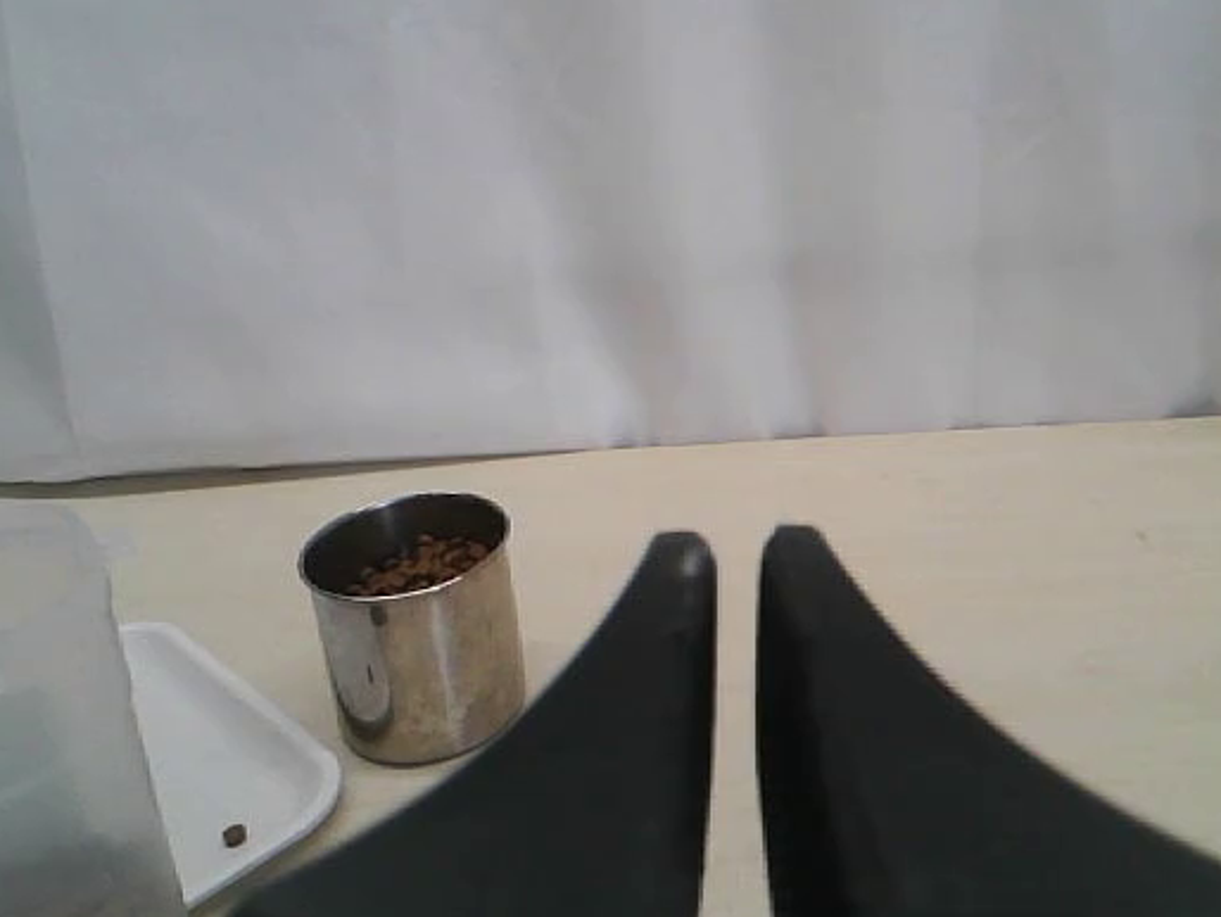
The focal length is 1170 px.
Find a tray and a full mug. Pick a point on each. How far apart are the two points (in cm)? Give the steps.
Tray: at (224, 742), depth ≈ 48.8 cm
Full mug: at (414, 630), depth ≈ 44.6 cm
Gap in the image plane ≈ 10.4 cm
Depth gap = 48.8 - 44.6 = 4.2 cm
Distance = √(gap in the image plane² + depth gap²) = √(10.4² + 4.2²) = 11.2 cm
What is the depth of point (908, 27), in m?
0.66
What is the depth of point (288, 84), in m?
0.67
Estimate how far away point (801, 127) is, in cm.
68.0
